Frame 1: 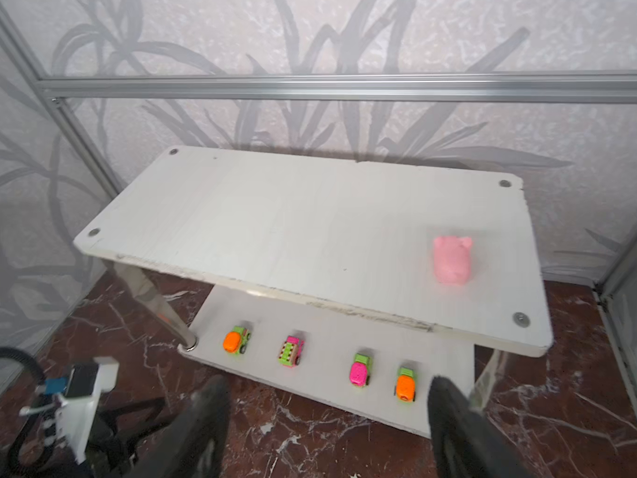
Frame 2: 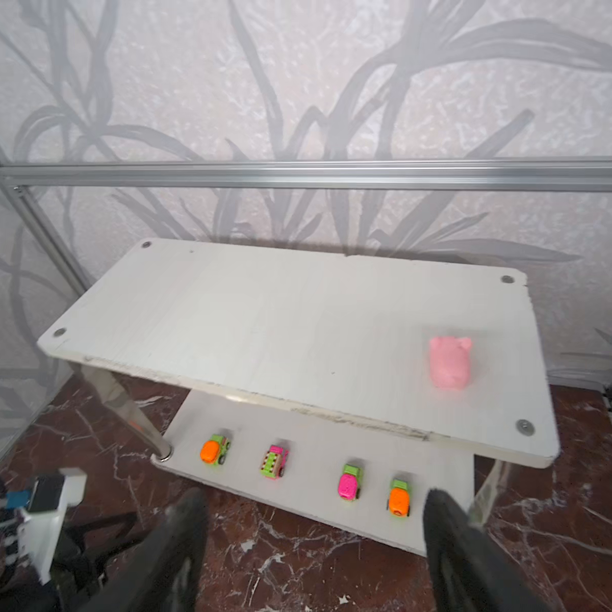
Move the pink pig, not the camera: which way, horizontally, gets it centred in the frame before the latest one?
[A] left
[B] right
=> A
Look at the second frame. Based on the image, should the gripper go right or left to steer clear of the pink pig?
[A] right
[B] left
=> B
